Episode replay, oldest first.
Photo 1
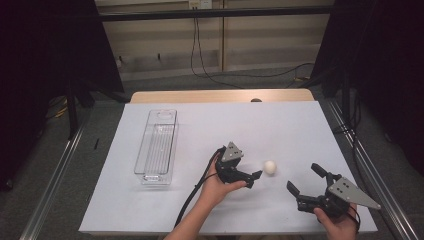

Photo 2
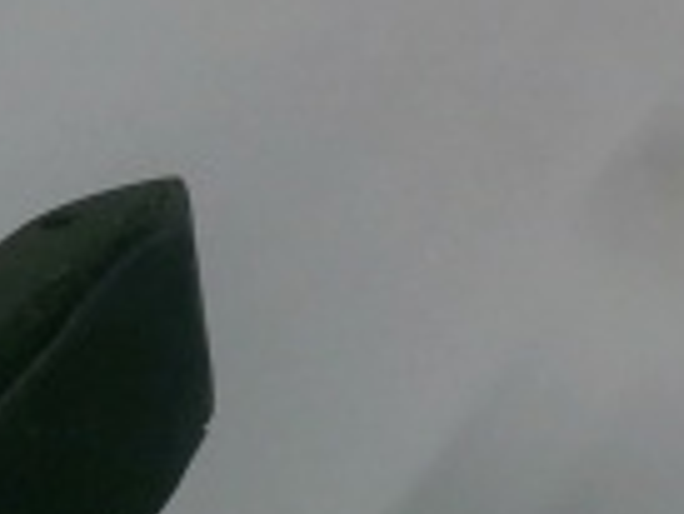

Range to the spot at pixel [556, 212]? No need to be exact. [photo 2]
178 mm

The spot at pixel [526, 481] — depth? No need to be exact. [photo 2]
148 mm

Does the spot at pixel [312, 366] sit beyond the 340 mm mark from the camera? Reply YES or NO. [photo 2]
NO

